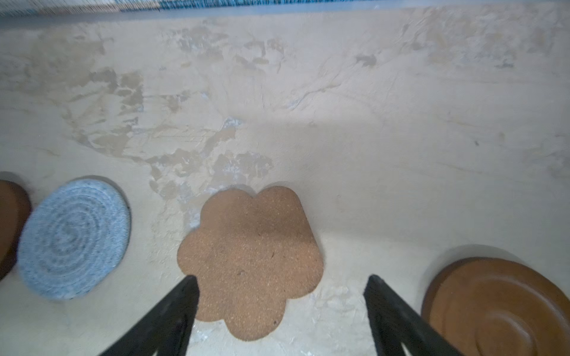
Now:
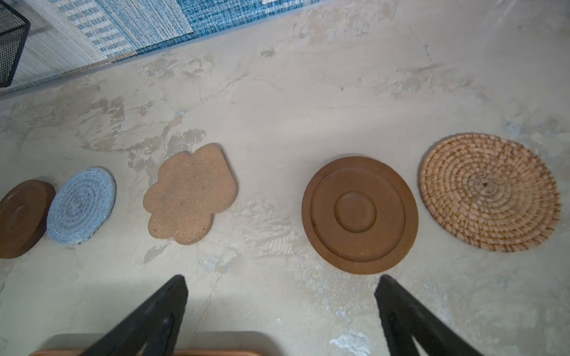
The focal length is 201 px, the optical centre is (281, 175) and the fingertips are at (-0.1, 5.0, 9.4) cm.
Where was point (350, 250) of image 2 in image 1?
out of view
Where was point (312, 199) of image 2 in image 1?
[445, 312]
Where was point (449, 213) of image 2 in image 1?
out of view
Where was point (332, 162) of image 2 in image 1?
[471, 259]
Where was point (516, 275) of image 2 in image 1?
out of view
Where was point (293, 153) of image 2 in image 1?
[407, 227]
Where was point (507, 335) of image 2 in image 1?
out of view
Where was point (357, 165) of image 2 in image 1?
[512, 275]
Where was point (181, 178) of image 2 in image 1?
[237, 231]
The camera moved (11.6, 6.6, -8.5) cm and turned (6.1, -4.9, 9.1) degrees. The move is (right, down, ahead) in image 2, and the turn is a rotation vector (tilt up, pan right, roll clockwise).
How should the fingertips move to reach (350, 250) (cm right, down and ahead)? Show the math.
Match in image 1: out of view, so can't triangulate
Estimated depth: about 19.2 cm
Right of the camera: about 6.6 cm
Down from the camera: about 6.7 cm
Offset = (right, down, depth) - fingertips = (6.6, 6.7, 19.2) - (-0.1, 5.0, 9.4) = (6.7, 1.7, 9.8) cm
Between the fingers? no
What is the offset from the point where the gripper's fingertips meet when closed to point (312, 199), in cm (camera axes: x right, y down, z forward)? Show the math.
Match in image 1: (445, 312)
Lens distortion: small
Corrected for the turn = (445, 312) rotated by (-6.1, 4.9, -9.1) degrees = (517, 325)
Disparity in x = 517 - 312 = 205 px
Pixels from centre = 517 - 281 = 236 px
Depth = (focal length * move right - pixels from centre * move ahead) / disparity = (201 * 11.6 - 236 * (-8.5)) / 205 = (2331.6 - (-2006)) / 205 = 4337.6 / 205 = 21.2 cm
Right of the camera = (x - centre x) * depth / focal length = (312 - 281) * 21.2 / 201 = 3.3 cm
Down from the camera = (y - centre y) * depth / focal length = (199 - 175) * 21.2 / 201 = 2.5 cm
Offset = (right, down, depth) - fingertips = (3.3, 2.5, 21.2) - (-0.1, 5.0, 9.4) = (3.4, -2.5, 11.8) cm
Between the fingers? no
